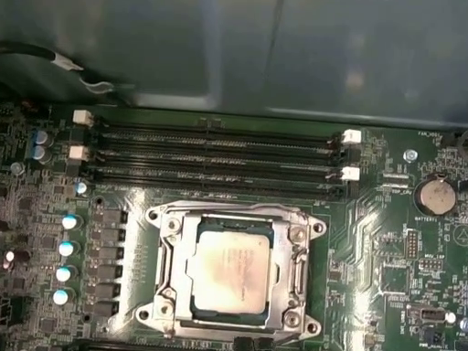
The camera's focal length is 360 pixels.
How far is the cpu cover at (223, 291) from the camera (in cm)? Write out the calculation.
True size: about 7.5 cm
Opposite edges: (221, 340), (228, 204)
Size in the image = sqrt((228 - 221)^2 + (340 - 204)^2) = 136 px
Distance from the camera = focal length * true size / size in the image = 360 * 7.5 / 136 = 19.9 cm
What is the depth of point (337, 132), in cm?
20.0
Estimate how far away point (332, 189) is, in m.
0.201
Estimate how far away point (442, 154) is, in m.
0.211
